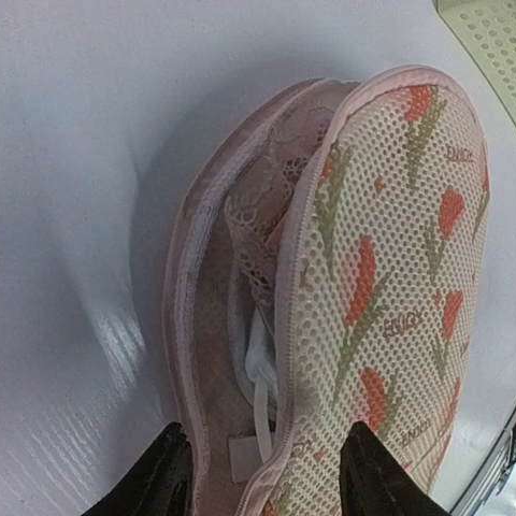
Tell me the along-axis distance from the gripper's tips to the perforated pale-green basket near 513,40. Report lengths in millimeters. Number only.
251
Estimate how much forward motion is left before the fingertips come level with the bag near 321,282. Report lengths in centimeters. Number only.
2.5
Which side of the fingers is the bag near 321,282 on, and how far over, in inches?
right 0.6
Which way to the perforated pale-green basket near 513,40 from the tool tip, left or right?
right
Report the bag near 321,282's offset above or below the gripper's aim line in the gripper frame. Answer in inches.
up 1.5
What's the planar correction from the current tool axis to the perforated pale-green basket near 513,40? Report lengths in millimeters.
right 227 and up 159
